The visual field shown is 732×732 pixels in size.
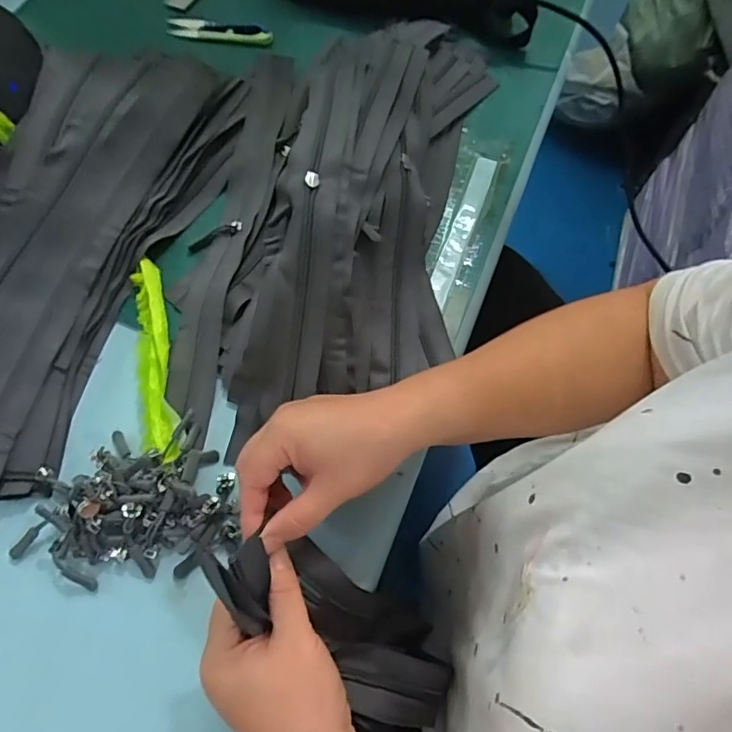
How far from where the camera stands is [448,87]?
1.696 feet

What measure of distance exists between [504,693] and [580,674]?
0.05 metres

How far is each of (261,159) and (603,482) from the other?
1.322 feet

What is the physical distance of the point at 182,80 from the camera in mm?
500

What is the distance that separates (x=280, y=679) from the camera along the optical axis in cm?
26.5

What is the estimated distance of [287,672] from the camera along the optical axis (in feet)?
0.88

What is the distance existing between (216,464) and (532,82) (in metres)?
0.49

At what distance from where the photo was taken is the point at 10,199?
1.305 feet

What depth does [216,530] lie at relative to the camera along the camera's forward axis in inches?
13.86

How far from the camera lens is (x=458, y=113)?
50.9cm

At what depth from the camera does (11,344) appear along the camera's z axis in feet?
1.21

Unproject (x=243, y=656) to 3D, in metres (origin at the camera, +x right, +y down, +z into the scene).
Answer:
(-0.065, 0.154, 0.268)

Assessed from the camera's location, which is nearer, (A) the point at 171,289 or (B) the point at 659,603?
(B) the point at 659,603

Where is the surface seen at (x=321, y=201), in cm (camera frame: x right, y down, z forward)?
(-3.3, -12.2, 37.3)

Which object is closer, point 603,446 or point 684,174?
point 603,446

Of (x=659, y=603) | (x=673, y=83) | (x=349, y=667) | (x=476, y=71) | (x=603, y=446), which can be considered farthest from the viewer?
(x=673, y=83)

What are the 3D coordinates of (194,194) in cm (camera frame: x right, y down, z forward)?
(-15.8, -15.8, 46.3)

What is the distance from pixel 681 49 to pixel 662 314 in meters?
1.22

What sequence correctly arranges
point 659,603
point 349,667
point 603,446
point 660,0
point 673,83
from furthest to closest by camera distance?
1. point 673,83
2. point 660,0
3. point 349,667
4. point 603,446
5. point 659,603

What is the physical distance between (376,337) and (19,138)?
1.103ft

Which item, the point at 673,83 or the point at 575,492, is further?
the point at 673,83

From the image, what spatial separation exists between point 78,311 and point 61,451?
0.11m

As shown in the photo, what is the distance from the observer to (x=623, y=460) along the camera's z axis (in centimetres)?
23.9
